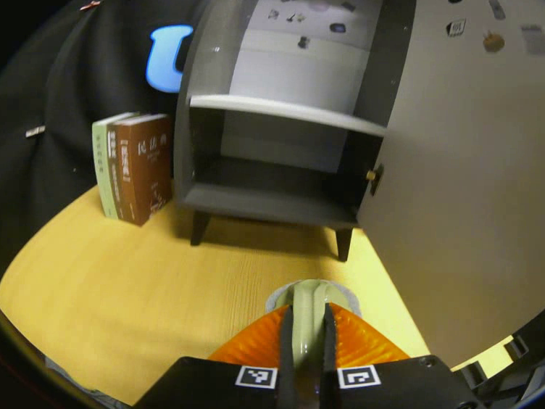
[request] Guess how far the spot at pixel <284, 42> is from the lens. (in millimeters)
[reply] 486
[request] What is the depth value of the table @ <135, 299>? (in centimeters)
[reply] 32.7
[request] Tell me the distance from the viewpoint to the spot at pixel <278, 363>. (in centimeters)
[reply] 7.3
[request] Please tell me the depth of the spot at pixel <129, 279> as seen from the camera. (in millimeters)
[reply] 362
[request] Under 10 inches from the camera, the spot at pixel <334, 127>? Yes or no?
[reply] no
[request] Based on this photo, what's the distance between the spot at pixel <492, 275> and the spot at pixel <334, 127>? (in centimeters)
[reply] 55.0
